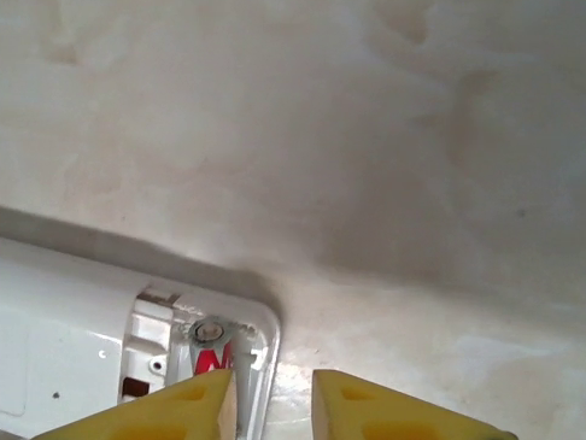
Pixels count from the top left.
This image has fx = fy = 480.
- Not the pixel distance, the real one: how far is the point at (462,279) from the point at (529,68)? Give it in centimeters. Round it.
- roughly 5 centimeters
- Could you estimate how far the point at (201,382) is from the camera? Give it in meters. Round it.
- roughly 0.08 meters
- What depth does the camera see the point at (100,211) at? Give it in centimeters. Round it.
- roughly 13 centimeters
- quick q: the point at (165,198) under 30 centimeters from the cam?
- yes
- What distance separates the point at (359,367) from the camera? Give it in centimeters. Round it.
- roughly 13 centimeters
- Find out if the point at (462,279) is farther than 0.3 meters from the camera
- no
